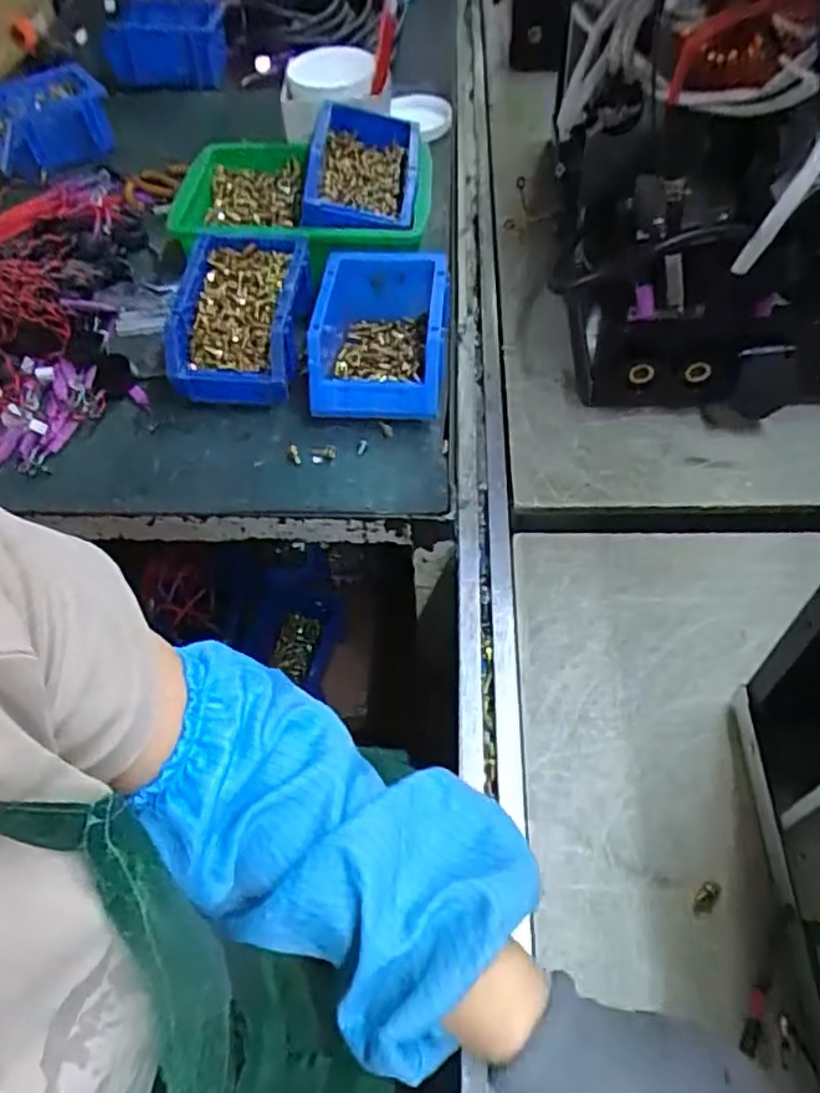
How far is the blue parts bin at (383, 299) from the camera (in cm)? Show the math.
Endpoints: (375, 253), (375, 420)
Real span ≈ 14.8 cm
Apparent span = 420 − 253 = 167 px
Focal length ≈ 710 px
Distance = focal length × real span ÷ apparent span = 710 × 14.8 ÷ 167 = 62.9 cm
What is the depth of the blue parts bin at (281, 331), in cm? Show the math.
Endpoints: (235, 233), (235, 406)
Real span ≈ 15.6 cm
Apparent span = 406 − 233 = 173 px
Distance = focal length × real span ÷ apparent span = 710 × 15.6 ÷ 173 = 64.0 cm
